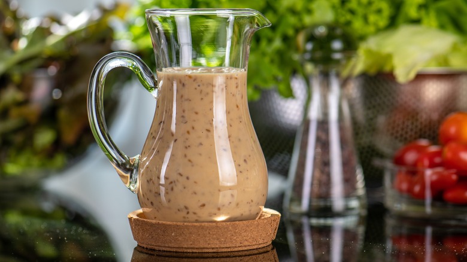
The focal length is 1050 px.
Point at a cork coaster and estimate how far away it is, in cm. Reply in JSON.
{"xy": [205, 233], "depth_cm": 70.8}
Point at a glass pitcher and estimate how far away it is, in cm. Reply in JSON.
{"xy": [191, 118], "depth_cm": 71.0}
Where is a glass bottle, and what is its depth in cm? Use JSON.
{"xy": [325, 133], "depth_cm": 90.7}
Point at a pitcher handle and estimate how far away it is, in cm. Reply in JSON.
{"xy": [98, 113], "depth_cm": 73.8}
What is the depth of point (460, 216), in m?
0.87
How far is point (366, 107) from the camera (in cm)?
101.9
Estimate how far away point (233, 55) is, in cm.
72.5
